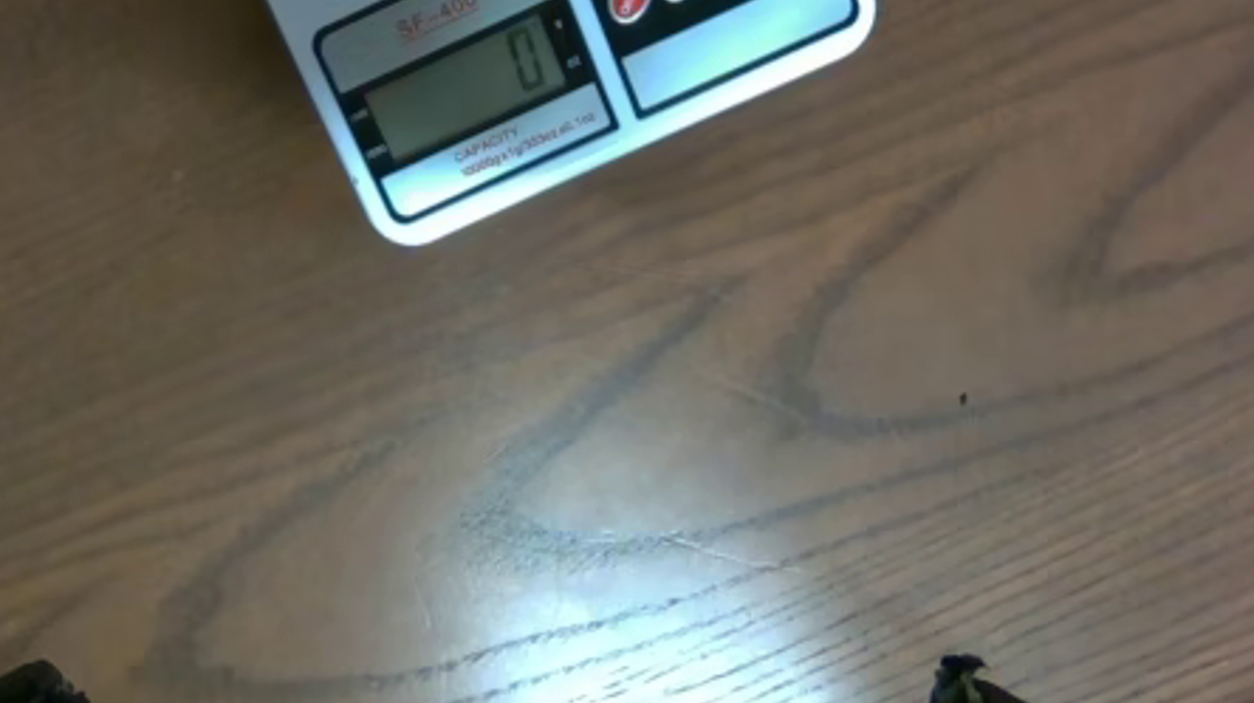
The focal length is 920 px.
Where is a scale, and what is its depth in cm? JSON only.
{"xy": [526, 29], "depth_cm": 24.5}
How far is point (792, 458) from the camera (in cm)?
27.9
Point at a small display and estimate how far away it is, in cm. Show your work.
Location: (495, 77)
Opposite edges: (378, 127), (553, 48)
Size in pixels = √((553 - 378)² + (127 - 48)²) = 192 px
True size ≈ 5.2 cm
Distance = focal length · true size / size in pixels = 920 · 5.2 / 192 = 24.9 cm
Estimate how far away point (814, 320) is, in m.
0.274
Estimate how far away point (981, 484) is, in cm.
28.1
